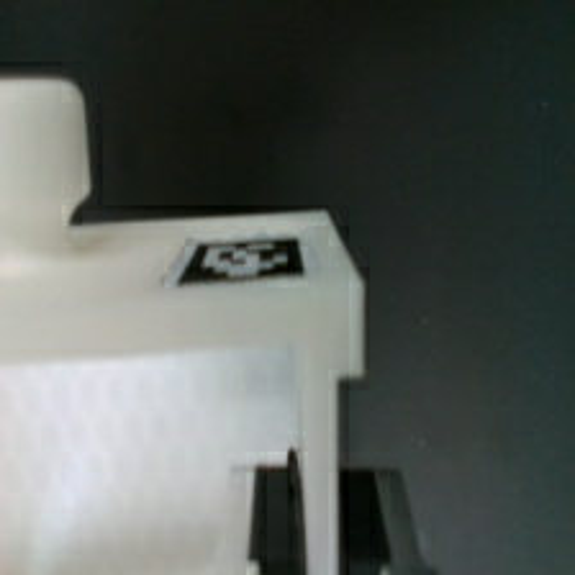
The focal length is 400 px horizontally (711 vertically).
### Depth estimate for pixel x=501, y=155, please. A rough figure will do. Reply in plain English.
The camera depth at pixel x=501, y=155 is 15 centimetres.

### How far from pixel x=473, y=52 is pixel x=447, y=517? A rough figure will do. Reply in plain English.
From pixel x=447, y=517 to pixel x=473, y=52 it is 10 centimetres.

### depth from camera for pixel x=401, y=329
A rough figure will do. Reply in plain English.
The range from the camera to pixel x=401, y=329 is 15 centimetres.

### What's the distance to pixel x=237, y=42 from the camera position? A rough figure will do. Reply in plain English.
Measured from the camera, pixel x=237, y=42 is 14 centimetres away.

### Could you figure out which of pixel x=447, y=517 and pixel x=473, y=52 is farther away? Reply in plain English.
From the camera's viewpoint, the farther of pixel x=447, y=517 and pixel x=473, y=52 is pixel x=447, y=517.

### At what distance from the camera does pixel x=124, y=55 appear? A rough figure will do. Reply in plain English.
From the viewpoint of this photo, pixel x=124, y=55 is 14 centimetres away.

